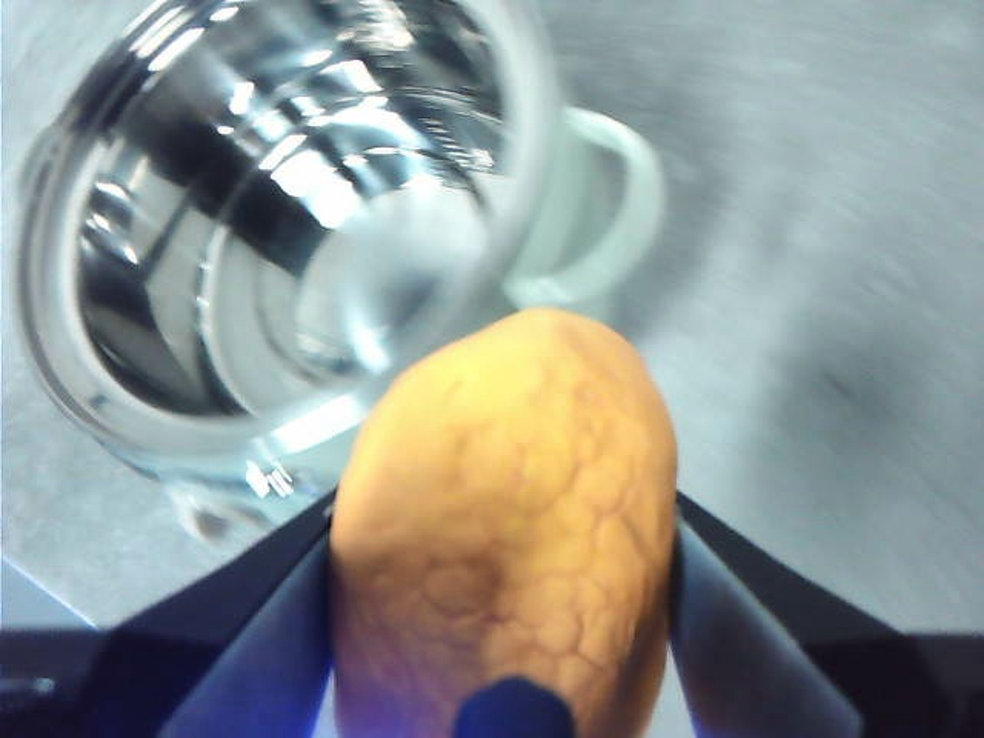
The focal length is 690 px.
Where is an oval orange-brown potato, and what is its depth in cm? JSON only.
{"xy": [503, 526], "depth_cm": 8.9}
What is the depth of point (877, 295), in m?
0.31
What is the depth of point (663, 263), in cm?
34.8
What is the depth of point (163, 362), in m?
0.32
